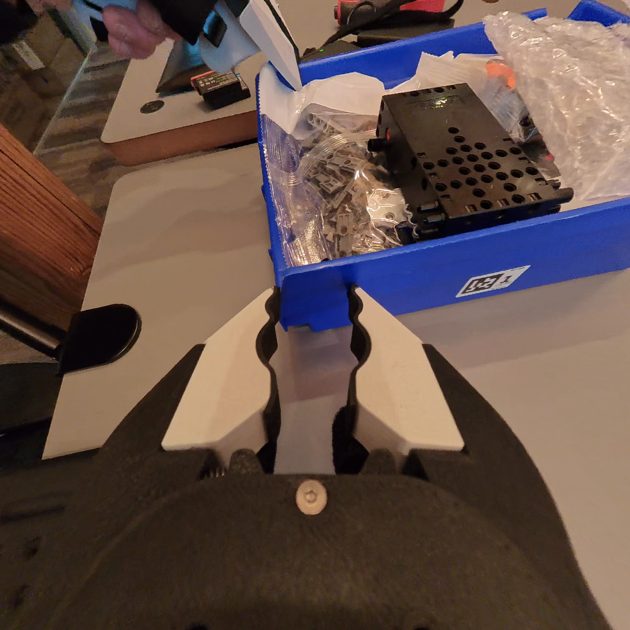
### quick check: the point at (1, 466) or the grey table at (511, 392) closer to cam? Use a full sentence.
Looking at the point at (1, 466) and the grey table at (511, 392), the camera sits closer to the grey table at (511, 392).

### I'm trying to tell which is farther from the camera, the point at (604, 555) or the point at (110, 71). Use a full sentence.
When the point at (604, 555) and the point at (110, 71) are compared by camera distance, the farther is the point at (110, 71).

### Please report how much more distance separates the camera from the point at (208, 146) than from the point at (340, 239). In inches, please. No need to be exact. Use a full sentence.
Subtracting the depth of the point at (340, 239) from that of the point at (208, 146) gives 7 inches.

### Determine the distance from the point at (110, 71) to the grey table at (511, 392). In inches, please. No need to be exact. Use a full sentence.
From the point at (110, 71) to the grey table at (511, 392) it is 153 inches.

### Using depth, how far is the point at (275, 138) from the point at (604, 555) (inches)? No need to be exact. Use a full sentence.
The vector from the point at (275, 138) to the point at (604, 555) has a length of 13 inches.

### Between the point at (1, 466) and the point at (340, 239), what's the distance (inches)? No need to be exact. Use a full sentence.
The straight-line distance between the point at (1, 466) and the point at (340, 239) is 16 inches.

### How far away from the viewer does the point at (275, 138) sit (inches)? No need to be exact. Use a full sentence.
From the look of it, the point at (275, 138) is 8 inches from the camera.

